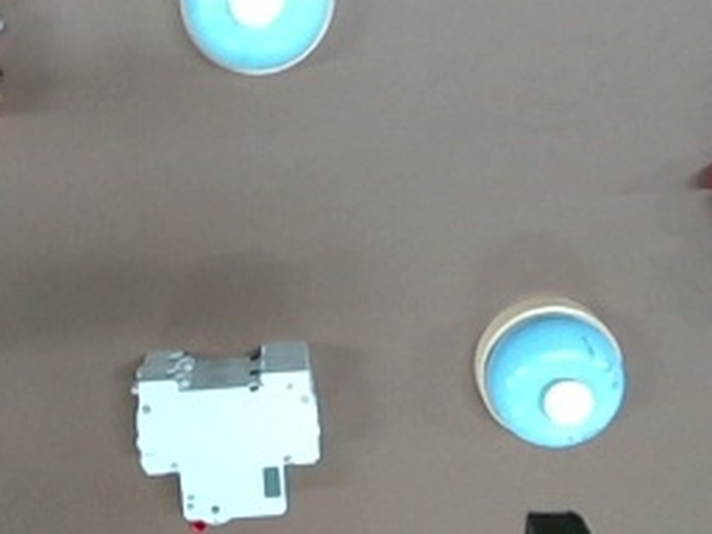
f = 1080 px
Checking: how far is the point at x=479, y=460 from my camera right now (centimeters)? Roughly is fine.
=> 52 centimeters
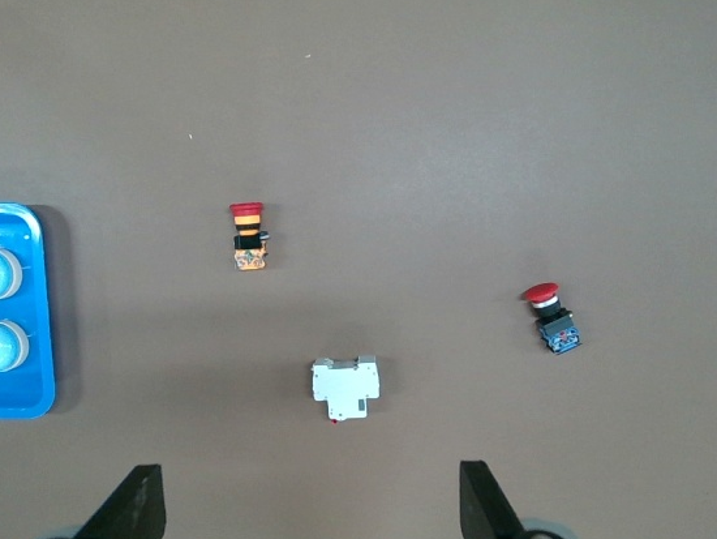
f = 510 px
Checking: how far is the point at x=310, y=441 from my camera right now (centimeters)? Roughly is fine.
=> 63 centimeters
